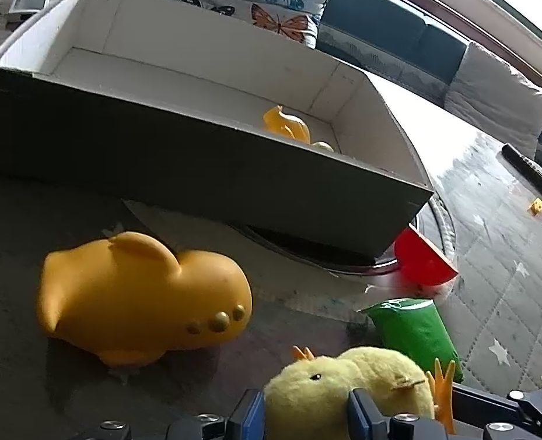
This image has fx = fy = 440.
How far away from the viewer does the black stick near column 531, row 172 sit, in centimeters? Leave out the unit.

68.5

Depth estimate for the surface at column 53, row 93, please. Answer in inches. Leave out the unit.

7.7

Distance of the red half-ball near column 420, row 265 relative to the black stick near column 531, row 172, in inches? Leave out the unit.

21.5

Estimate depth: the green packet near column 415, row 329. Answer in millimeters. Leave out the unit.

230

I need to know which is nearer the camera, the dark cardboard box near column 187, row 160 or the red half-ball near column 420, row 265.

dark cardboard box

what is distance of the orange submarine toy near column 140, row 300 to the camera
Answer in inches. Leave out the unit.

6.4

